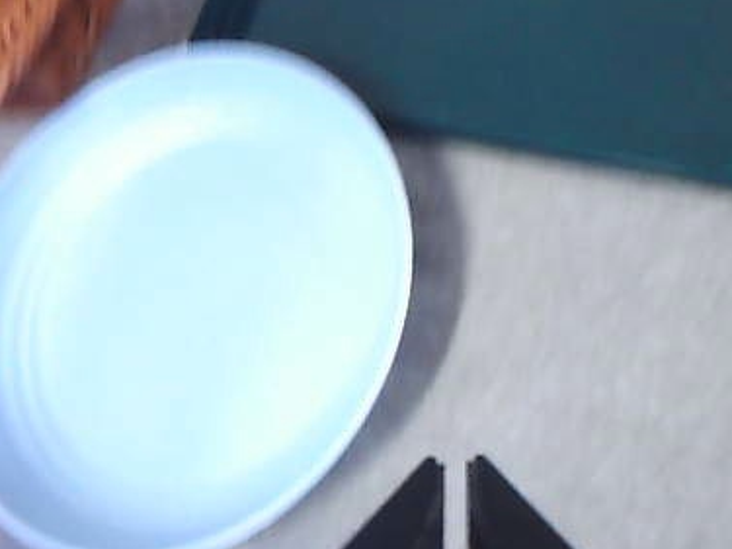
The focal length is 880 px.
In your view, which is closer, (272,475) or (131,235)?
(272,475)

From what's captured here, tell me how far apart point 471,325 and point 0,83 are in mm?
200

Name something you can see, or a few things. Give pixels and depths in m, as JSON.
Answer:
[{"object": "plate", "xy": [172, 303], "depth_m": 0.358}]

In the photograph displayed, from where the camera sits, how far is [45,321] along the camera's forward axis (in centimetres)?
38.1

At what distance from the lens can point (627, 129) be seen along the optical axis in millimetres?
300

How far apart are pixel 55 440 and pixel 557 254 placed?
0.209 m

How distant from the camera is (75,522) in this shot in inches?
13.30

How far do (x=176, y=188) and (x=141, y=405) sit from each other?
9.1 centimetres

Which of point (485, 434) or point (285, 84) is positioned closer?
point (485, 434)

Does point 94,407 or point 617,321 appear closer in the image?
point 617,321

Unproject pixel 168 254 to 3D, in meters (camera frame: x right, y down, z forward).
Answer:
(-0.079, -0.008, 0.367)

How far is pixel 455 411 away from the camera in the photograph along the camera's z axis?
0.979ft

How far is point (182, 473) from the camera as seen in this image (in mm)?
333

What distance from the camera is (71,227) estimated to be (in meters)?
0.391

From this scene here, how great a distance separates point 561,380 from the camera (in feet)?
0.941

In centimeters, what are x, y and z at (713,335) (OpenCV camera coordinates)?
(11.0, 1.9, 27.1)

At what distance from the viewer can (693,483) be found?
0.261 m

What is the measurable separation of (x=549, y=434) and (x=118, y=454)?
16.7 cm
